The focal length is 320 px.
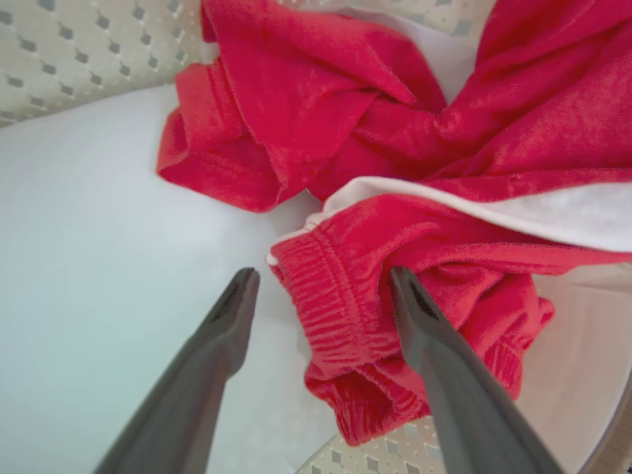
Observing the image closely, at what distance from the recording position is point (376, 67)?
127 millimetres

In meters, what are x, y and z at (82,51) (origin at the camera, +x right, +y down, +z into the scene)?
(-0.091, -0.073, 0.124)

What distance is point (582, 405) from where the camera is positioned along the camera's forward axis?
0.119 meters

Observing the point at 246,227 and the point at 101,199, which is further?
the point at 246,227

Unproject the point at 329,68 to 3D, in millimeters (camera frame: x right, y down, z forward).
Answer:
(5, -67, 130)

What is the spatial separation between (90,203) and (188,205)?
1.53 inches

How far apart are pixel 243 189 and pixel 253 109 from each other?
0.036 metres

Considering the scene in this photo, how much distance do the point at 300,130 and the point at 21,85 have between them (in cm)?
11.1

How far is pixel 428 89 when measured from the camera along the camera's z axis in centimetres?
13.9

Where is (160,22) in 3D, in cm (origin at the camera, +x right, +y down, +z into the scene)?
(-6.3, -8.7, 13.0)

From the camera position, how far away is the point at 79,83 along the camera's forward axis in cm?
13.3

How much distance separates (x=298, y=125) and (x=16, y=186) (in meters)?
0.114

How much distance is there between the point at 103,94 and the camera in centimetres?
14.1

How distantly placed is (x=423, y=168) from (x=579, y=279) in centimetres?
8.0

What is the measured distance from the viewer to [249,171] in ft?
0.481

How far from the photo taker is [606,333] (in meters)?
0.121

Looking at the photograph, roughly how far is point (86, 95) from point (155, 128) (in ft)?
0.103

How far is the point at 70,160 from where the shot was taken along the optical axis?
129 mm

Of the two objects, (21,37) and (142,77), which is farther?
(142,77)

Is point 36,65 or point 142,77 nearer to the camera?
point 36,65

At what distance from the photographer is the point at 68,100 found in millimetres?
136
